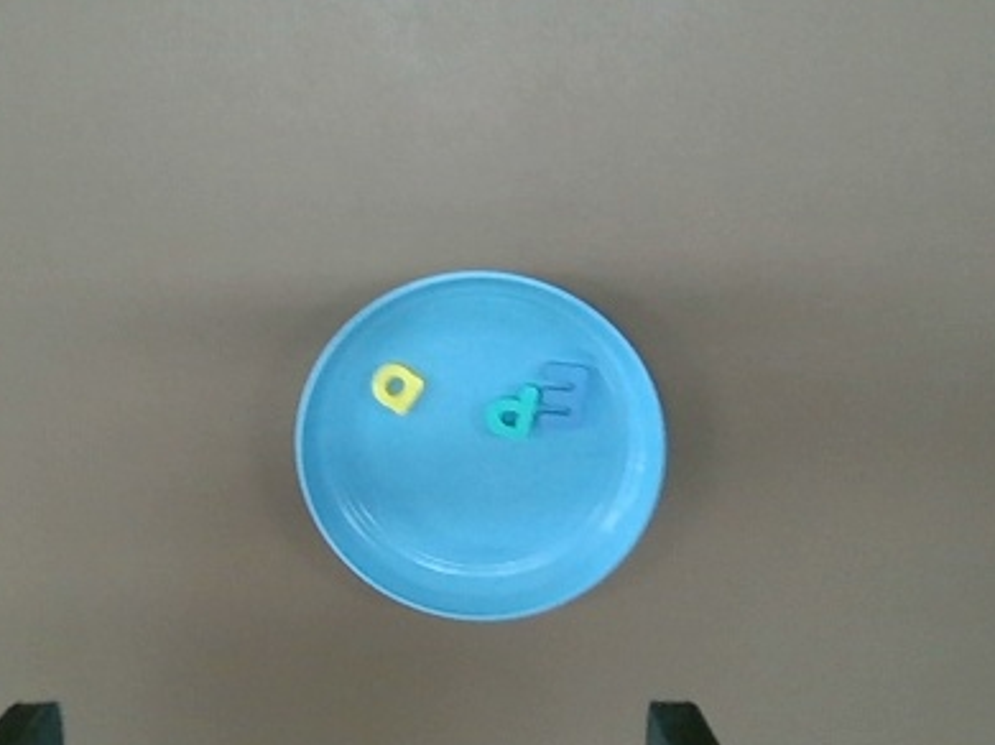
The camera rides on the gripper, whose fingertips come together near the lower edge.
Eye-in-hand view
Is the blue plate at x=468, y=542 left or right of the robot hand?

right

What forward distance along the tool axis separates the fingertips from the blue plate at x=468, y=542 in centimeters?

39.5

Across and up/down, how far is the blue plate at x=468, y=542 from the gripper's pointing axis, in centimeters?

3.6 to the right; 8.2 down

